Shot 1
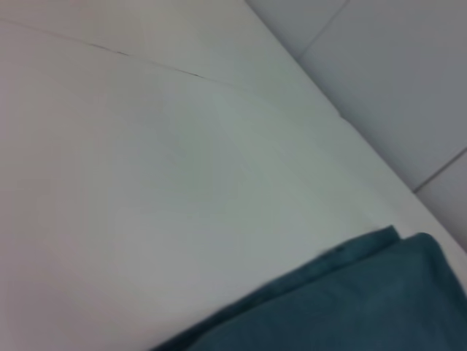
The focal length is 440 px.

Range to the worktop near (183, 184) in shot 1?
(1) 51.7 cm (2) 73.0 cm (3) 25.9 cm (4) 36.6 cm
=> (4) 36.6 cm
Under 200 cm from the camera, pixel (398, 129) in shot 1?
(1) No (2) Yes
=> (2) Yes
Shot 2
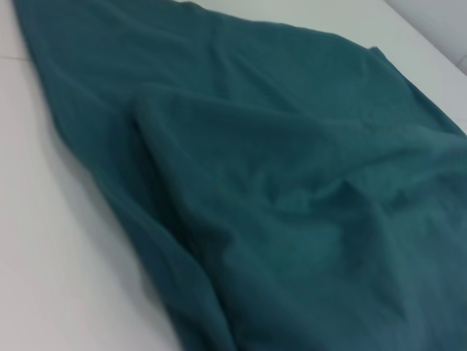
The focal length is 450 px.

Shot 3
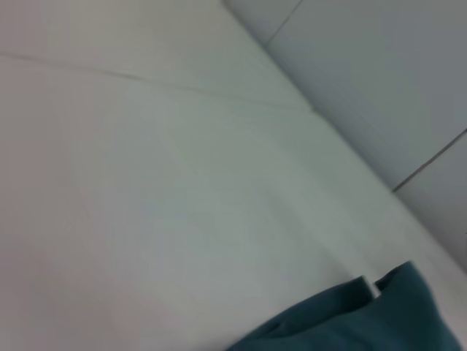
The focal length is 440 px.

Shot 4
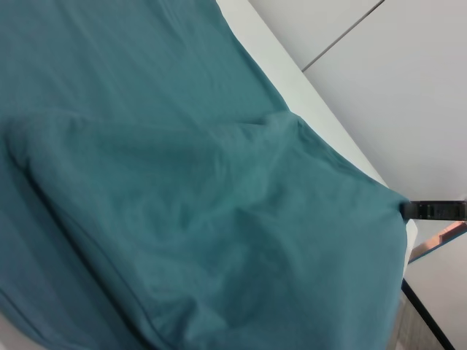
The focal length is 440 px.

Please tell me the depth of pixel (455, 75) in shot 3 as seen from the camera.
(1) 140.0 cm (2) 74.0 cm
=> (2) 74.0 cm
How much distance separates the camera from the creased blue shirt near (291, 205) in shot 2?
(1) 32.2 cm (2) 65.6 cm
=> (1) 32.2 cm
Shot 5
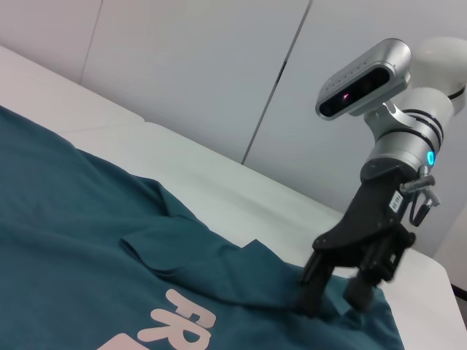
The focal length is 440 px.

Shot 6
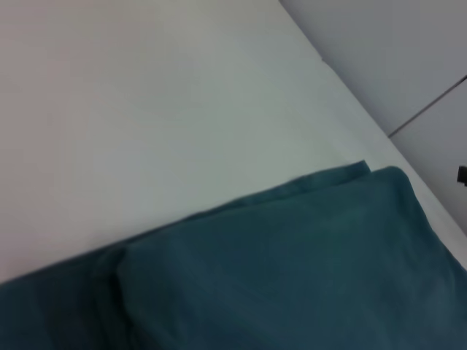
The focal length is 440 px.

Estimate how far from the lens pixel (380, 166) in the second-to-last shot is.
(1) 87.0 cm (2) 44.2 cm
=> (2) 44.2 cm
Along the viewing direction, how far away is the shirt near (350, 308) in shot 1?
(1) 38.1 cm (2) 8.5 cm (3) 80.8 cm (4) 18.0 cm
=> (1) 38.1 cm
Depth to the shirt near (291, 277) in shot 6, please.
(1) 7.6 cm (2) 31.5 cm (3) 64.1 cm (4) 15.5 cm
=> (2) 31.5 cm
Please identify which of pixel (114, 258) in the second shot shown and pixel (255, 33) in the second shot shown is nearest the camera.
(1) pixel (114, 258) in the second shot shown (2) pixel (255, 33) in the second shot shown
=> (1) pixel (114, 258) in the second shot shown
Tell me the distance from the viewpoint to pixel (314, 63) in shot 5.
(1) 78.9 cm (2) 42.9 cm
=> (1) 78.9 cm
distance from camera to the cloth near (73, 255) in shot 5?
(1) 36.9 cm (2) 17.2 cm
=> (1) 36.9 cm
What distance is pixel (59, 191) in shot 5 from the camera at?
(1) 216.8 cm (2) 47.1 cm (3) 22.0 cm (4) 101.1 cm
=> (2) 47.1 cm
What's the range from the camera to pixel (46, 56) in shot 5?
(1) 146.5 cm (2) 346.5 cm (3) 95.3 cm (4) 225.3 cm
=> (3) 95.3 cm
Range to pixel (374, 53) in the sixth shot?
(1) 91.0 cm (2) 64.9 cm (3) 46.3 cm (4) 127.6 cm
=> (1) 91.0 cm
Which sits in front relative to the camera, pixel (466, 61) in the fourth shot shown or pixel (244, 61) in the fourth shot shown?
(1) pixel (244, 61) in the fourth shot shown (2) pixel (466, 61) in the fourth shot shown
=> (1) pixel (244, 61) in the fourth shot shown
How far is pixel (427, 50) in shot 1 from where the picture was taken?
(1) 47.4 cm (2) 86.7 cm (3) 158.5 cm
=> (2) 86.7 cm
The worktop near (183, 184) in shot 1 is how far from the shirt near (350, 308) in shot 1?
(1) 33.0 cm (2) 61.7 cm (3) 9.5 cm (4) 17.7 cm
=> (4) 17.7 cm
